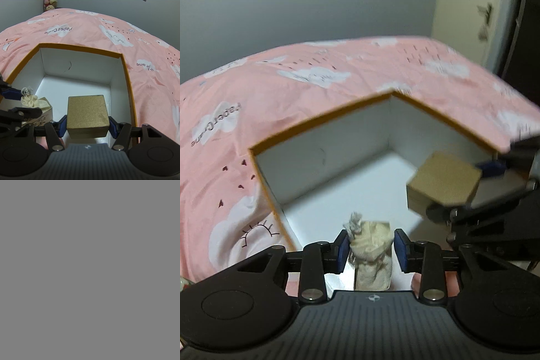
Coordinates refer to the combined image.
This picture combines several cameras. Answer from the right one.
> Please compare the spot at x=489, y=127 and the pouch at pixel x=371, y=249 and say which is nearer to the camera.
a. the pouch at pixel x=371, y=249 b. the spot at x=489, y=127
a. the pouch at pixel x=371, y=249
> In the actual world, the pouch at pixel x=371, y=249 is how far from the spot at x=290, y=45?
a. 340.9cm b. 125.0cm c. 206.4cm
b. 125.0cm
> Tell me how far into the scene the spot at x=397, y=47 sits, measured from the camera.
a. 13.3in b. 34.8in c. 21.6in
b. 34.8in
